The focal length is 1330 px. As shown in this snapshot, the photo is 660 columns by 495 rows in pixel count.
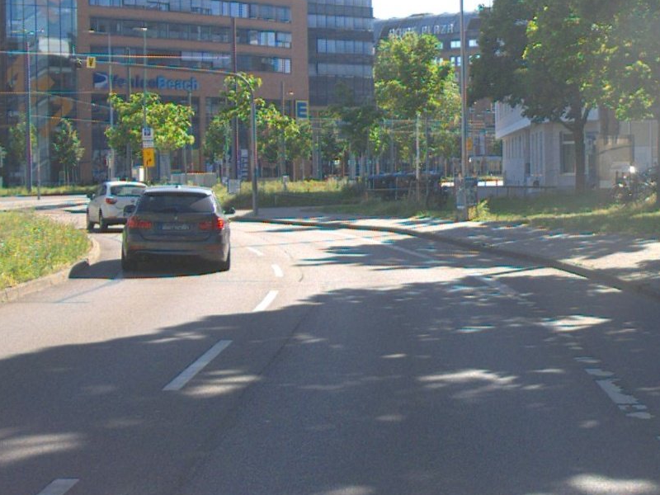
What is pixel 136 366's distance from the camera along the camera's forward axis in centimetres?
1094

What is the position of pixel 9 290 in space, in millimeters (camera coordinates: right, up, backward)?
(-3992, -508, -17164)

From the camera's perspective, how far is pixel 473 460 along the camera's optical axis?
7117 mm

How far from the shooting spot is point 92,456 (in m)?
7.37

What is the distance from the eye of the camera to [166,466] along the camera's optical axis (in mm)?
7128

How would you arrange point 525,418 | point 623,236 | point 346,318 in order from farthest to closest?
point 623,236 → point 346,318 → point 525,418

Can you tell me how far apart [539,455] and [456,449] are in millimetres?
474

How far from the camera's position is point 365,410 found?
869 centimetres

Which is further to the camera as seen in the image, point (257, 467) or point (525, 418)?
point (525, 418)

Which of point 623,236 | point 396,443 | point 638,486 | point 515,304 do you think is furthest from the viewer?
point 623,236

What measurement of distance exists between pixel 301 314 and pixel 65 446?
7.57m

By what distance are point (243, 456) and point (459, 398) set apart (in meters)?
2.30

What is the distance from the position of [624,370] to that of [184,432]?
415 centimetres

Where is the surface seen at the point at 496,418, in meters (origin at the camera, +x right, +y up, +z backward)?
(1.06, -1.04, -8.47)

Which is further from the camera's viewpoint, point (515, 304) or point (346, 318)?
point (515, 304)

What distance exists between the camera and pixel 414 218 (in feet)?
137

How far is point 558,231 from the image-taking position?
31608 millimetres

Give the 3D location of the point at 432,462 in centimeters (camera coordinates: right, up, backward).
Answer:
(55, -110, -719)

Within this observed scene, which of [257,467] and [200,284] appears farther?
[200,284]

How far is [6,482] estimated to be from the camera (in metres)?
6.82

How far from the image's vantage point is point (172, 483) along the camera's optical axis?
6.84 metres

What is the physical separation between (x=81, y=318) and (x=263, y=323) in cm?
206

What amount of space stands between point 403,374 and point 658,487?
3.90 meters
